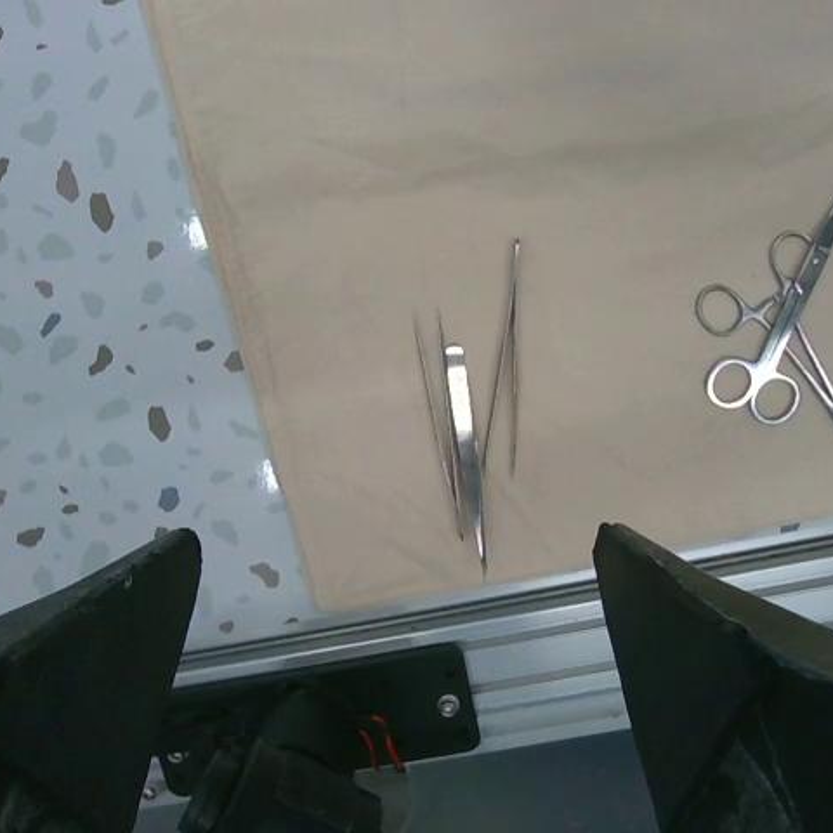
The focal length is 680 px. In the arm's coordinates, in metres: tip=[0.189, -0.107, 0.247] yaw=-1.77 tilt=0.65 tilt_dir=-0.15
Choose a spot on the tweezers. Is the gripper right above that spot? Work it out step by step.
Tweezers: pixel (469, 419)
Going straight down, the gripper lands at: (431, 386)
Gap right in the image ~ 0.021 m
Gap up in the image ~ -0.018 m
Image right, in the arm's axes = (cos(yaw), sin(yaw)) = (cos(-1.77), sin(-1.77)) = (-0.198, -0.980)
Image up, in the arm's axes = (-sin(yaw), cos(yaw)) = (0.980, -0.198)
Move = gap right * image right + gap up * image up = 0.021 * (-0.198, -0.980) + (-0.018) * (0.980, -0.198) = (-0.022, -0.017) m
New position = tip + move = (0.189, -0.107) + (-0.022, -0.017) = (0.167, -0.124) m
Length of the move = sqrt((-0.022)**2 + (-0.017)**2) = 0.028 m
Lined up (within 0.02 m)? 0.028 >= 0.02, so no
